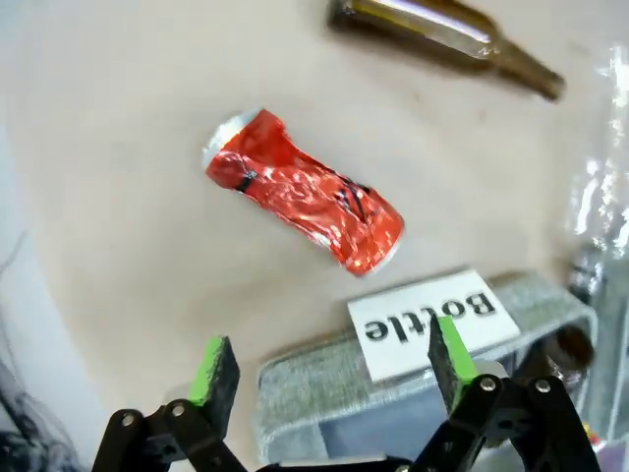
depth reading for the point at (x=413, y=374): 0.206 meters
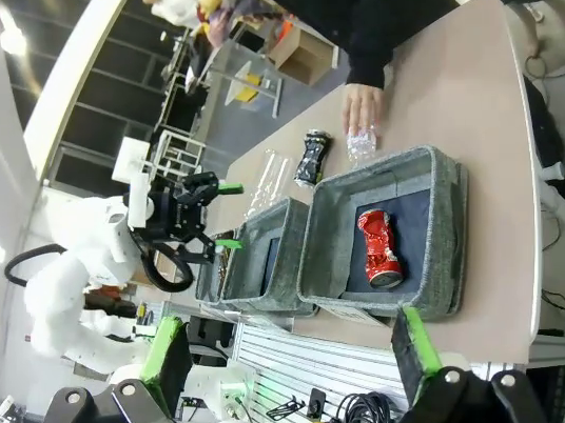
depth reading for the point at (x=514, y=207): 0.423 meters
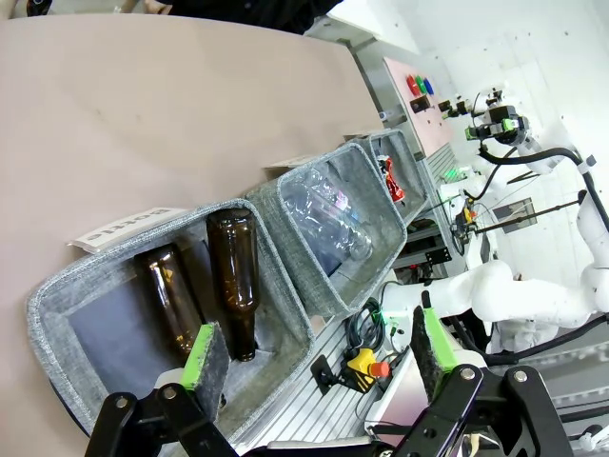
depth reading for the point at (x=420, y=73): 2.555 meters
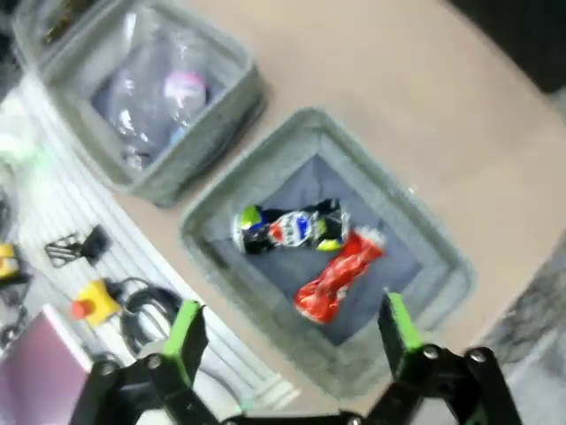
depth reading for the point at (x=272, y=85): 0.420 meters
